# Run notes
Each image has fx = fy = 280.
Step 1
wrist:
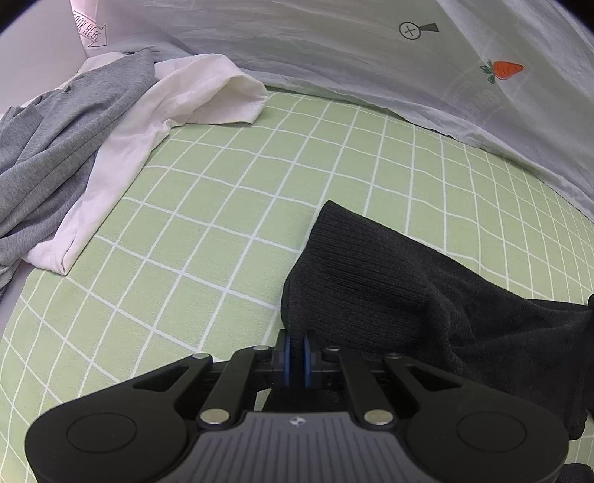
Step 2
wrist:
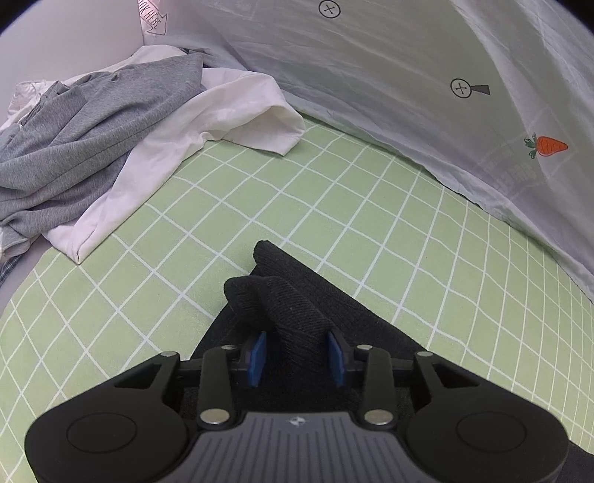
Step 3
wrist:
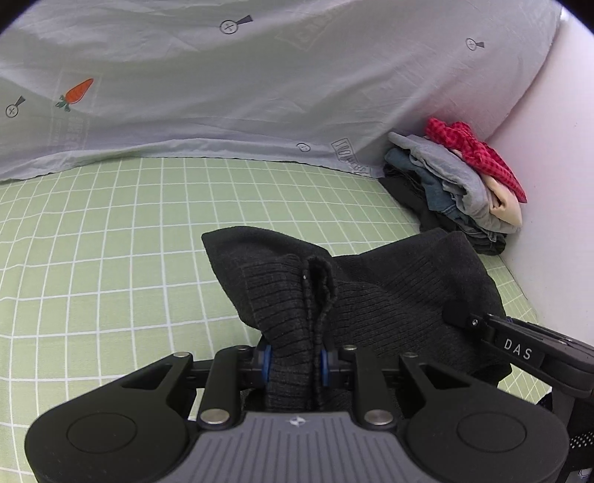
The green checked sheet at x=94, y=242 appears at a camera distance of 27 centimeters.
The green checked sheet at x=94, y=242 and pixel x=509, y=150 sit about 92 centimeters from each other.
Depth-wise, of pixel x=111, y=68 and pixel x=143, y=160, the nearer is pixel x=111, y=68.
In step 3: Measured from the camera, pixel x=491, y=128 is 53 centimeters away.
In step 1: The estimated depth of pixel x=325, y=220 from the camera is 17 centimeters.
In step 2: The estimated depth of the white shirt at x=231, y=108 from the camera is 28 centimeters.
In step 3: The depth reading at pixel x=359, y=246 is 42 centimeters.
